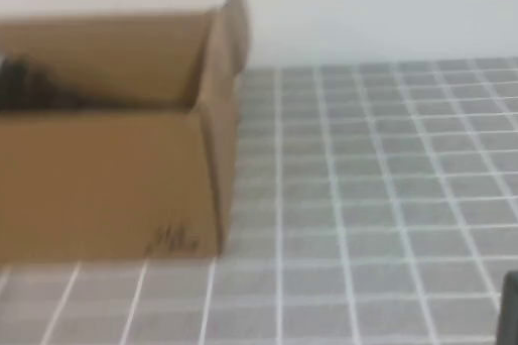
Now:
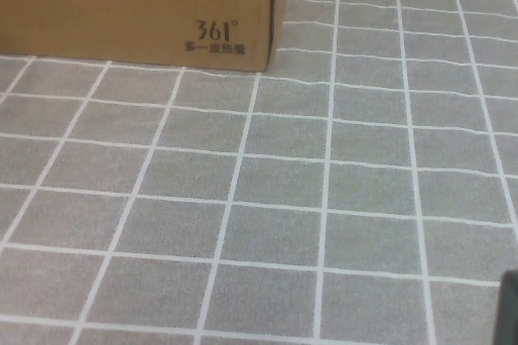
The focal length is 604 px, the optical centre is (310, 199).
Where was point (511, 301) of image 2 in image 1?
on the gripper
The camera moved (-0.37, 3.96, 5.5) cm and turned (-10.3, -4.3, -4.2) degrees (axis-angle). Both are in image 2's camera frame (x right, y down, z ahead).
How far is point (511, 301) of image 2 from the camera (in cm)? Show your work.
In image 1: it moves with the camera, so can't triangulate
Estimated depth: about 10.9 cm
